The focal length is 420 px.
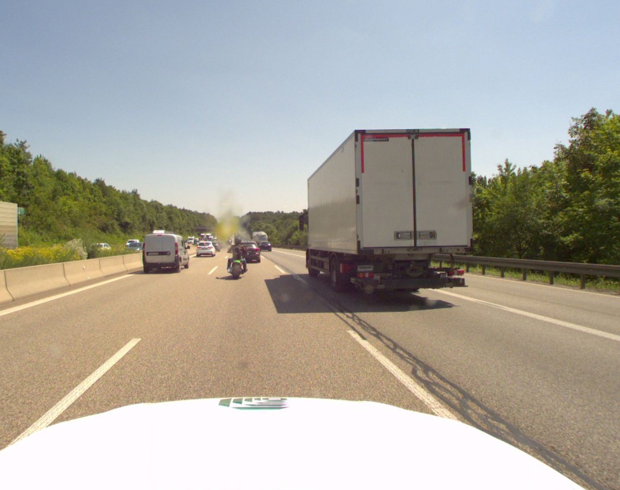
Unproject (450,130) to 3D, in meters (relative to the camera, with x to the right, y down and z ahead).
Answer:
(2.88, -2.41, 9.46)

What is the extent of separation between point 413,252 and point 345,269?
2263 millimetres

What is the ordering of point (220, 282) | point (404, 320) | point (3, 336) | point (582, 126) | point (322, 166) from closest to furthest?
point (3, 336) → point (404, 320) → point (322, 166) → point (220, 282) → point (582, 126)

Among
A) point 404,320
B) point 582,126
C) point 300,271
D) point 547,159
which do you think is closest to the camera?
point 404,320

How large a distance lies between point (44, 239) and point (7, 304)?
6273 centimetres

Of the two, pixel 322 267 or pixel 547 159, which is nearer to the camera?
pixel 322 267

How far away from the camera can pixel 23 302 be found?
32.2ft

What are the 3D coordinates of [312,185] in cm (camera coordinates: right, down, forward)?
(-2, -219, 1572)

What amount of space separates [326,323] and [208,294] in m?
5.13

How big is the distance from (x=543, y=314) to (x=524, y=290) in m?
4.04

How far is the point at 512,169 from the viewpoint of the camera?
28728mm

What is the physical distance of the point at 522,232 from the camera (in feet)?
87.8

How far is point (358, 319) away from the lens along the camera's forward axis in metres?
8.25

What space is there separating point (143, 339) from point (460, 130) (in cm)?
768

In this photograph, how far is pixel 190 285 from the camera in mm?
14023

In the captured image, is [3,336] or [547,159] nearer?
[3,336]

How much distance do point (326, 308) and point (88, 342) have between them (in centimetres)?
498

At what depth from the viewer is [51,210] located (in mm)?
67927

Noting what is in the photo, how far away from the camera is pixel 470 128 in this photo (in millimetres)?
9557

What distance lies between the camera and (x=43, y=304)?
9.69 metres

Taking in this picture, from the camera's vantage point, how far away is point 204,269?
22.2 meters

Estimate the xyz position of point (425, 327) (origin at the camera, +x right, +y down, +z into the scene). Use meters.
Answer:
(1.86, 1.36, 7.48)
